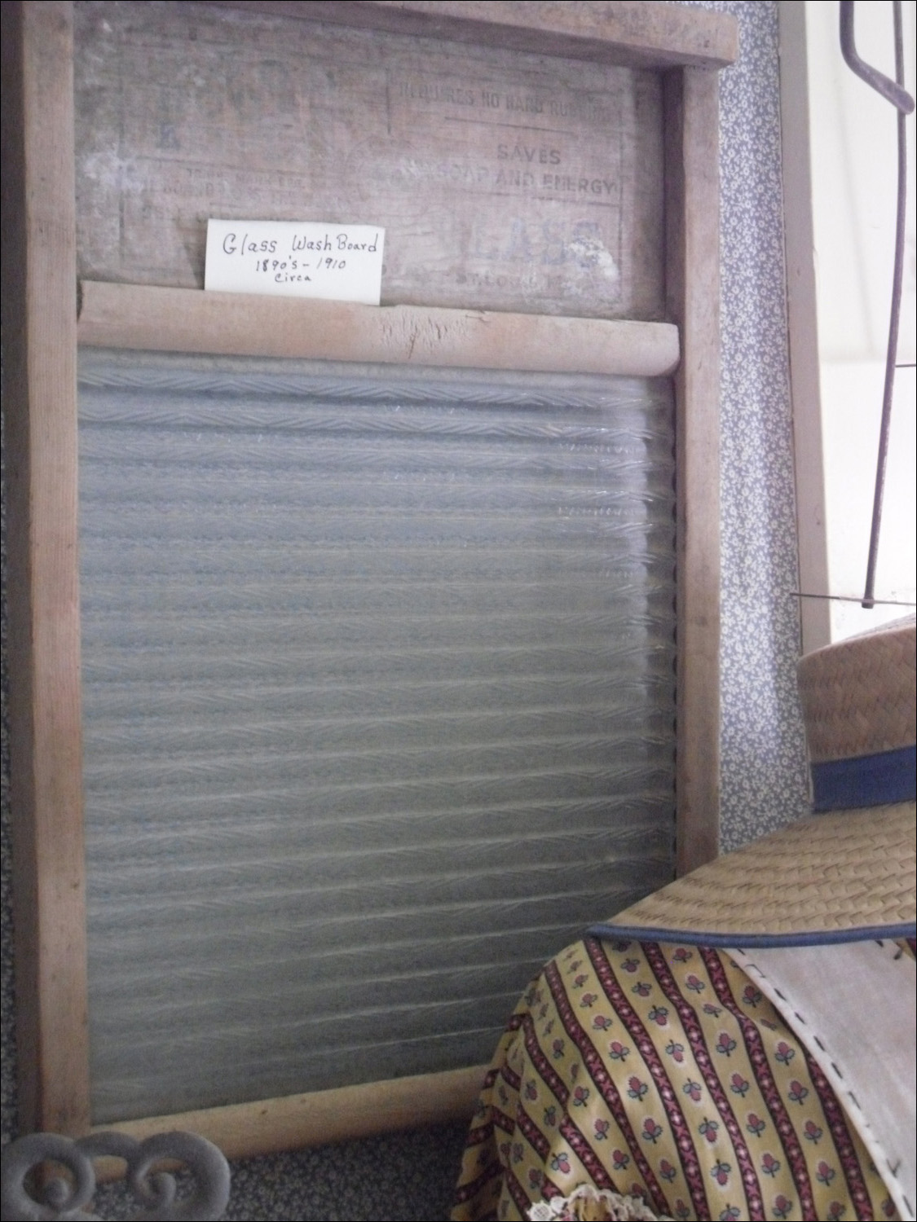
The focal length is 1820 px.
Q: does the handwritten label card @ (296, 259) sit further than 40 centimetres away from the lens
Yes or no?
A: Yes.
Q: How far off is the wooden dowel @ (366, 330) from the corrugated glass panel @ (361, 711)? (in centimetres) Leave out the unit.
A: 17.9
Q: The corrugated glass panel @ (361, 711) — depth? (in centimetres) Leave out the unit.
A: 86.3
Q: Give the 3D distance separating the handwritten label card @ (296, 259) and pixel (845, 191). (in centimetres) Leave out the unit.
A: 33.0
Q: what depth is the wooden dowel @ (366, 330) at
(in centimetres) Leave out the unit.
A: 83.3
Q: In this picture, how far from the camera is pixel (398, 772)? (in centimetres) Leave out the unit.
A: 86.8
Q: Looking at this photo, what's the depth of pixel (447, 150)? (in centimetres) Leave out the unit.
A: 87.2
